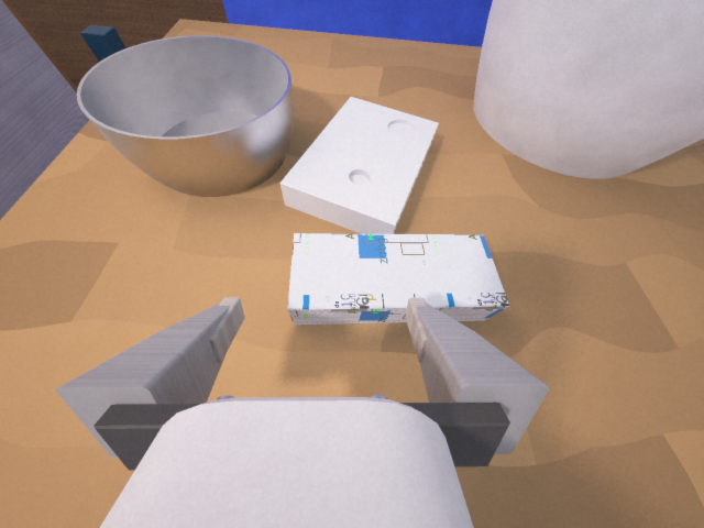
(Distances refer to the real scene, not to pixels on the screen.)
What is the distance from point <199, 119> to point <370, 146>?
17.3 cm
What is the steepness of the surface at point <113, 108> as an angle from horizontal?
84°
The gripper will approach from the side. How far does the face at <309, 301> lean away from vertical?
89°
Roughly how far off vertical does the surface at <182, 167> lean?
6°
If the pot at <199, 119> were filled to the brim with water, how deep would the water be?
5.6 cm
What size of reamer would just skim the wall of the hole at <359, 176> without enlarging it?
1.7 cm
